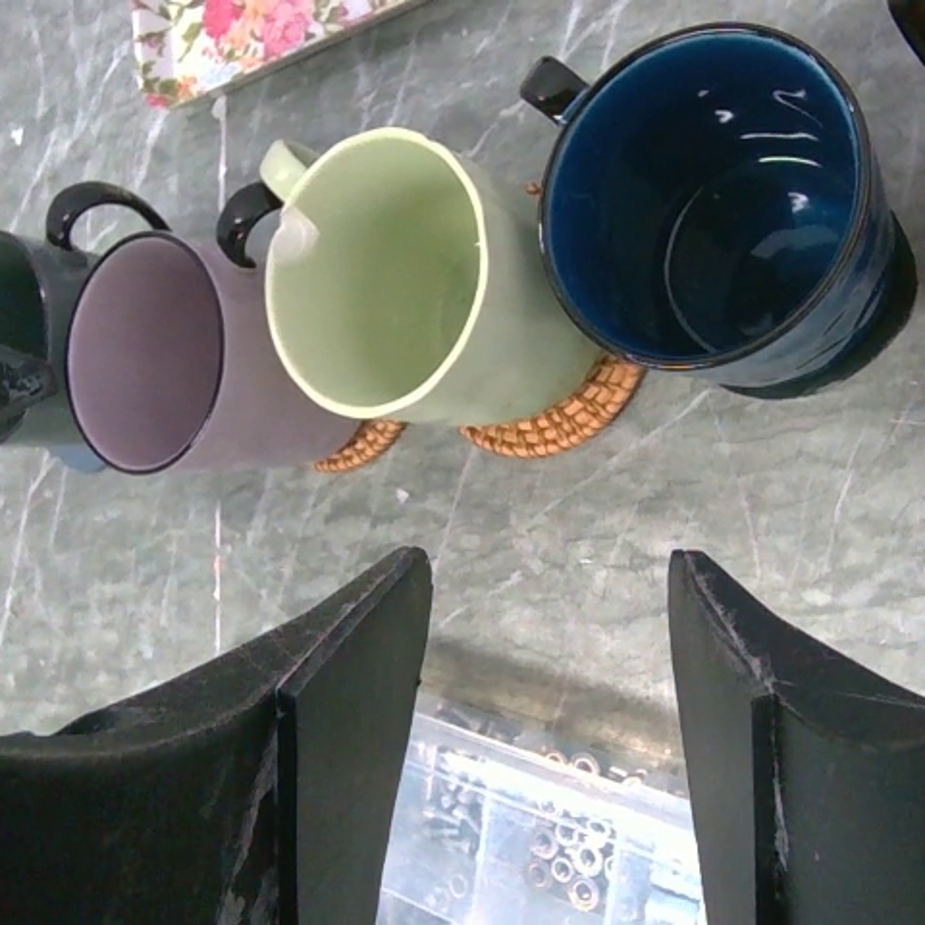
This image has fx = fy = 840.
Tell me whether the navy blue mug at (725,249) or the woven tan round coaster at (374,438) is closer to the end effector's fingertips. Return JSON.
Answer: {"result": "navy blue mug"}
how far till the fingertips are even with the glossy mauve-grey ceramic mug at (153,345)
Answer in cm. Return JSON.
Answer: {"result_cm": 17.1}
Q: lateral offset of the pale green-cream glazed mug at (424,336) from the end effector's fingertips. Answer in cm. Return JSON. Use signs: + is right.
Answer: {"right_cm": -5.6}
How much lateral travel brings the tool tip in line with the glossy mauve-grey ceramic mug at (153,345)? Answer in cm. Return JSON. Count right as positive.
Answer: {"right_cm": -16.9}
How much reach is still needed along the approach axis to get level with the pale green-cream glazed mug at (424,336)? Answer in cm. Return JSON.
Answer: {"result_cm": 16.6}
